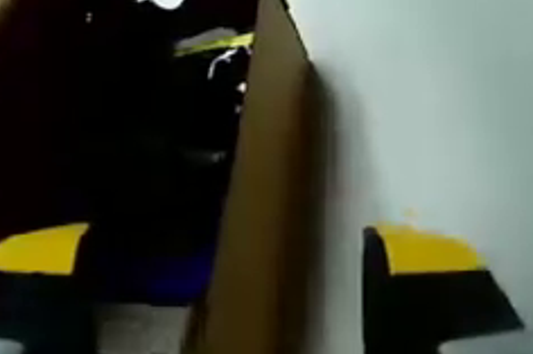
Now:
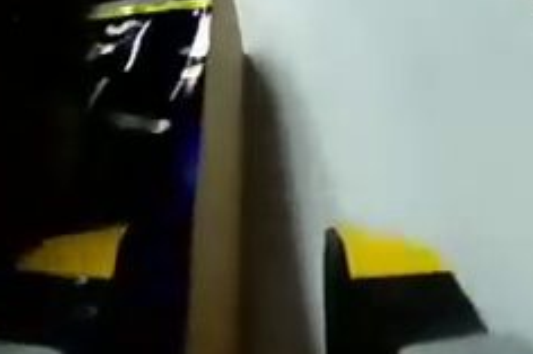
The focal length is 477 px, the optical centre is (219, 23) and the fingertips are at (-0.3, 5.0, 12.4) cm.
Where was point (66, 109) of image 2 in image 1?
[154, 143]
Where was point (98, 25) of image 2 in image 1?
[179, 59]
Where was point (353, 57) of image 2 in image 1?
[403, 55]
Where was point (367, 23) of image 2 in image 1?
[417, 18]
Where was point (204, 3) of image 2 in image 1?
[253, 42]
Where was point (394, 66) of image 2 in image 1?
[438, 62]
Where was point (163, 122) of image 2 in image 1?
[218, 154]
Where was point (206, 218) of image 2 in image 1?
[236, 229]
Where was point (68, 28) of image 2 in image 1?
[156, 65]
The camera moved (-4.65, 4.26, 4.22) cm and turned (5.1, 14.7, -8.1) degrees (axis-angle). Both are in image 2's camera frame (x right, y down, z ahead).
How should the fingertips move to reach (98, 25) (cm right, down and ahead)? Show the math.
Same point in image 1: (179, 59)
Lens distortion: small
Corrected for the turn = (179, 59) rotated by (-5.1, -14.7, 8.1) degrees = (41, 90)
Disparity in y = 90 - 25 = 65 px
Pixels from centre = 90 - 23 = 67 px
Depth = (focal length × move down - pixels from centre × move ahead) / disparity = (477 × 4.26 - 67 × 4.22) / 65 = (2032.02 - 282.74) / 65 = 1749.28 / 65 = 26.9 cm
Right of the camera ≈ -7.0 cm
Down from the camera ≈ 0.2 cm
From the fingertips = (right, down, depth) - fingertips = (-7.0, 0.2, 26.9) - (-0.3, 5.0, 12.4) = (-6.7, -4.8, 14.5) cm
Between the fingers? no
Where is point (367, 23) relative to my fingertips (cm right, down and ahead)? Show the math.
Same point in image 1: (417, 18)
Lens distortion: too large to triangulate
Estimated depth ≈ 32.1 cm
Right of the camera ≈ 10.2 cm
Down from the camera ≈ 0.0 cm
From the fingertips = (right, down, depth) - fingertips = (10.2, 0.0, 32.1) - (-0.3, 5.0, 12.4) = (10.5, -5.0, 19.7) cm
Between the fingers? no
